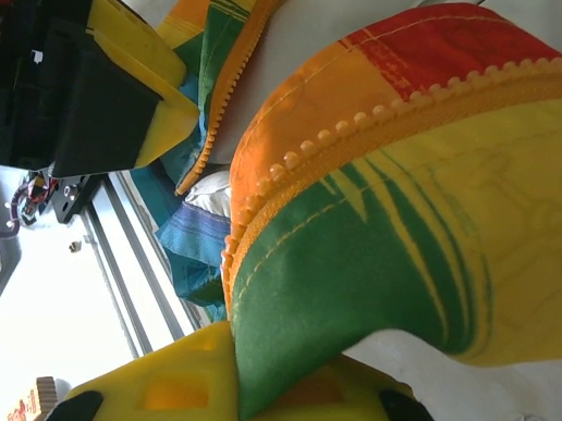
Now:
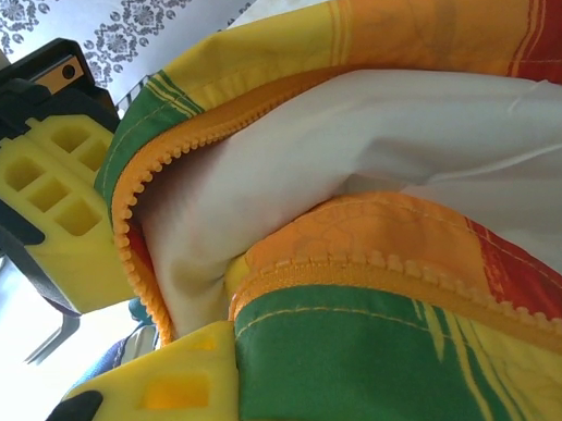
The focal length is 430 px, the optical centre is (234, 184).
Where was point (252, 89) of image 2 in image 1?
moved
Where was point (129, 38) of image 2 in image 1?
out of view
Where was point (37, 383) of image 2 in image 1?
out of view
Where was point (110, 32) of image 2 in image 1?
out of view
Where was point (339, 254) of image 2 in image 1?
moved
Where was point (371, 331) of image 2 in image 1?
on the gripper
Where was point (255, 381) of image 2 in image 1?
on the gripper
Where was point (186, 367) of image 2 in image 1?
on the gripper
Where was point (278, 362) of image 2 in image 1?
on the gripper
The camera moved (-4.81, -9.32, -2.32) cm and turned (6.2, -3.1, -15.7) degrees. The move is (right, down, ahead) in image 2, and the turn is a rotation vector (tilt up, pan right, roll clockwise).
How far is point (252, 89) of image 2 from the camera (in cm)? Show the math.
In image 1: it moved, so can't triangulate
Depth ~ 10.9 cm
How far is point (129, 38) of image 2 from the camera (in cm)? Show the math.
In image 1: out of view, so can't triangulate
Depth ~ 65.0 cm
